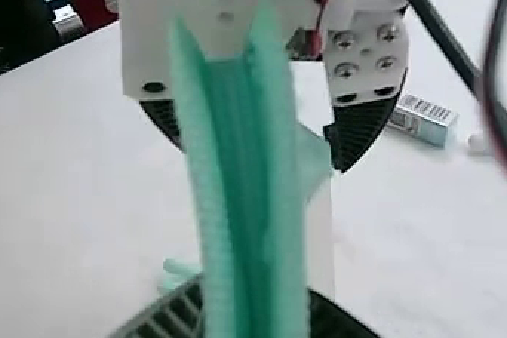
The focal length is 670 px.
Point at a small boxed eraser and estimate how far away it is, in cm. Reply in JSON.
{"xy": [427, 122], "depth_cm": 36.4}
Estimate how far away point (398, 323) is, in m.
0.286
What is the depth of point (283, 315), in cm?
10.3
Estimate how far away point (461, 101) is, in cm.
38.5
